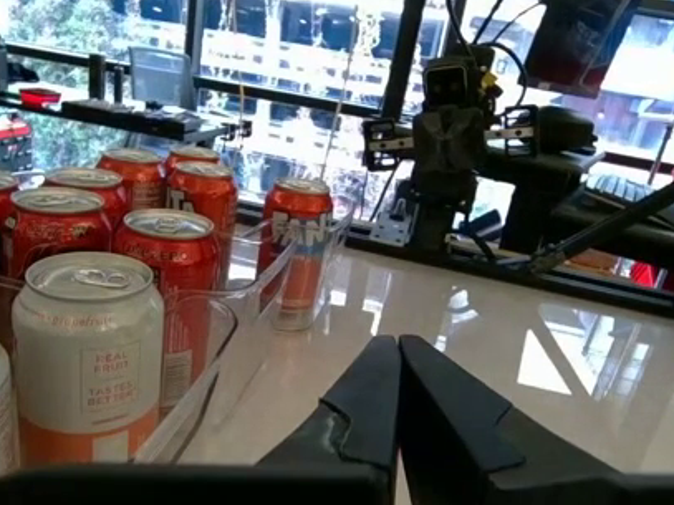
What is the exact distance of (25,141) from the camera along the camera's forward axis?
272.7cm

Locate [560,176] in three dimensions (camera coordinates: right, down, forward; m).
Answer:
(0.442, -0.150, 1.068)

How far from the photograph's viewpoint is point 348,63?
283.8cm

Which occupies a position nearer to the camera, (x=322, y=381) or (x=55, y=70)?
(x=322, y=381)

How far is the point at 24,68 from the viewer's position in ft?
8.93

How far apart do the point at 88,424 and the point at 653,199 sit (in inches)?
30.35

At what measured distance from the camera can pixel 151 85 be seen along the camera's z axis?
9.318 ft

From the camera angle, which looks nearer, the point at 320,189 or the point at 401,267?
the point at 320,189

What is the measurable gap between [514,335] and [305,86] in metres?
2.51

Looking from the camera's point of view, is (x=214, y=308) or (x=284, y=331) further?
(x=284, y=331)

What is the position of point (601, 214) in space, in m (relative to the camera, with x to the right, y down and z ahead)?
(0.516, -0.074, 1.048)

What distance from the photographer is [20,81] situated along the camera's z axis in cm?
271.6

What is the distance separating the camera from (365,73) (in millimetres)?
2876

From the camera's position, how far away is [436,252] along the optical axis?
80.9 centimetres

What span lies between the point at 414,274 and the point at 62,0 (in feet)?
9.15

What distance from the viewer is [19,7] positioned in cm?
272.3

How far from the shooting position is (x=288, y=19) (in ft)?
9.15

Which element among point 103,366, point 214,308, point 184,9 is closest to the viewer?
point 103,366

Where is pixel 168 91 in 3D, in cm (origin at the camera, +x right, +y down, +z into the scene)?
(-89.9, -85.2, 285.9)

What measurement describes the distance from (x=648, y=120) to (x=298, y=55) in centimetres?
175.5

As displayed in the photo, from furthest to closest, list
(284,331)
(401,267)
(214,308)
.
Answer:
(401,267) → (284,331) → (214,308)

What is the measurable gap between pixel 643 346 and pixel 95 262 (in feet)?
2.10

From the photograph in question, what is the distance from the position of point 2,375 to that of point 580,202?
1.10m
